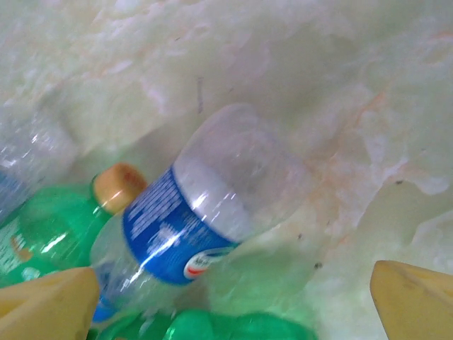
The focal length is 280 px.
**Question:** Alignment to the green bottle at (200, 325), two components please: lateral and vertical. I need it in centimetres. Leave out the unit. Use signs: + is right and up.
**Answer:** (-1.6, -5.5)

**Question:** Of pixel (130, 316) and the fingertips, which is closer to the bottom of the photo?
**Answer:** pixel (130, 316)

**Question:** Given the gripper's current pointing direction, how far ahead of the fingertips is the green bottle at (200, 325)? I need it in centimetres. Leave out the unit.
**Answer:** 2.2

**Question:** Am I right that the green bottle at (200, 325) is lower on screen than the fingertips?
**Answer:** yes

